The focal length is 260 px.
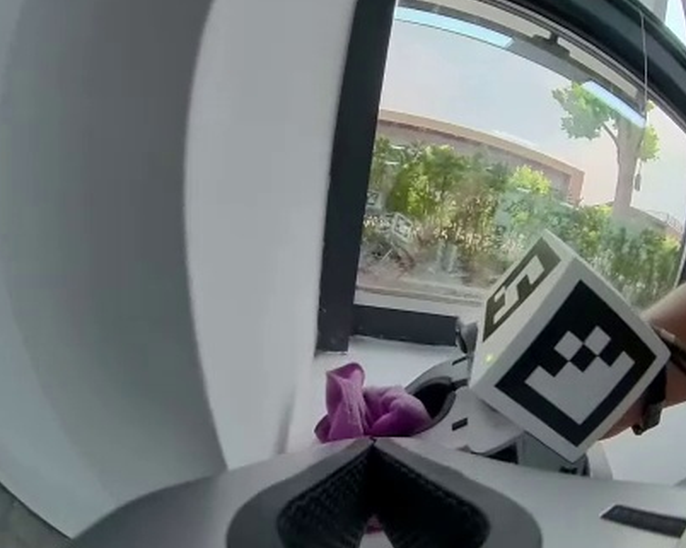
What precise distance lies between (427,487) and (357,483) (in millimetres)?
32

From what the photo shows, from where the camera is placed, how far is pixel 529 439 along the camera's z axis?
0.080m

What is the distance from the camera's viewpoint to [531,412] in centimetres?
7.4

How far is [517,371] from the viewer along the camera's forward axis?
77mm

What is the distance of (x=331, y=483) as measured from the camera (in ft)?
0.212

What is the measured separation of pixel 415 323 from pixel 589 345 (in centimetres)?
30.4

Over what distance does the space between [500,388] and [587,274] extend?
53 mm

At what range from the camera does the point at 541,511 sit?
0.115ft

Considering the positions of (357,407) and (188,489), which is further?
(357,407)

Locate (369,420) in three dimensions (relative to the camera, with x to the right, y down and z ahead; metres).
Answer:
(0.016, 0.097, 0.152)

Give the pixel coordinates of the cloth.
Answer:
(364, 405)

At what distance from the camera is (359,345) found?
1.155ft

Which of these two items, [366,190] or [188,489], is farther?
[366,190]

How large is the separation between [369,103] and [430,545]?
338 millimetres

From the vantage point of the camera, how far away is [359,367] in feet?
0.676

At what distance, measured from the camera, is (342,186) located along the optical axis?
0.915 ft

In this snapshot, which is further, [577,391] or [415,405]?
[415,405]

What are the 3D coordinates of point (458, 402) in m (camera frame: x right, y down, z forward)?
(0.068, 0.075, 0.132)
